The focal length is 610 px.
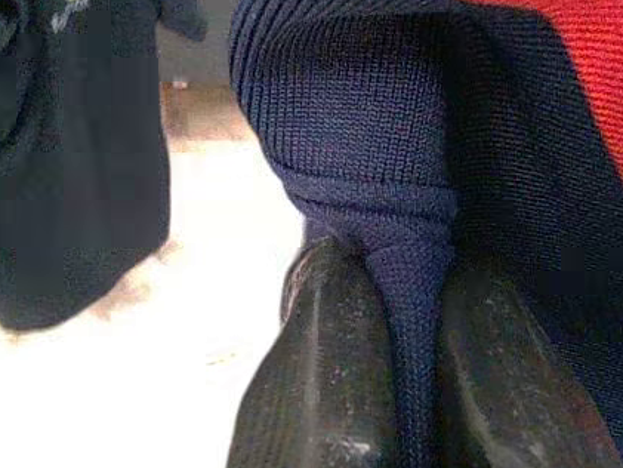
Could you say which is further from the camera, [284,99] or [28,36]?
[28,36]

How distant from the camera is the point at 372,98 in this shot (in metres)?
0.074

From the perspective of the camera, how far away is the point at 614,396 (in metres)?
0.088

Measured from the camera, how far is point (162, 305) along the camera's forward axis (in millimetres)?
981

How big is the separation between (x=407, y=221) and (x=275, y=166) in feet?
0.060

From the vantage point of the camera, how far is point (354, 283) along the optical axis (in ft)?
0.229

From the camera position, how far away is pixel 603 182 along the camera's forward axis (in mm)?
70

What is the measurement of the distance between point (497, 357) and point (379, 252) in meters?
0.020

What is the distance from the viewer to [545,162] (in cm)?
7.5

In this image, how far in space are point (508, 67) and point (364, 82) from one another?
0.058ft

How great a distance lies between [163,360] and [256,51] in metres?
0.896

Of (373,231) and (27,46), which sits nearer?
(373,231)

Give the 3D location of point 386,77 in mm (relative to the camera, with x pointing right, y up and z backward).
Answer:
(9, 19, -73)

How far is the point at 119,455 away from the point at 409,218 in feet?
2.778

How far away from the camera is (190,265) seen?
1035 mm

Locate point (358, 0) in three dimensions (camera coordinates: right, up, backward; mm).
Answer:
(5, 25, -63)

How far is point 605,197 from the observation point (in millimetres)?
71

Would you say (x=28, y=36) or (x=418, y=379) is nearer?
(x=418, y=379)

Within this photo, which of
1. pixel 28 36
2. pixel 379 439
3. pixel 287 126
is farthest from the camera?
pixel 28 36

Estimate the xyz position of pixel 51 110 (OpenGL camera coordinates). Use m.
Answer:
(-0.277, 0.132, -0.655)

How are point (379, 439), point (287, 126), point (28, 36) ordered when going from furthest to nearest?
point (28, 36)
point (287, 126)
point (379, 439)

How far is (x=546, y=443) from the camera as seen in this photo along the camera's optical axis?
5.3 cm
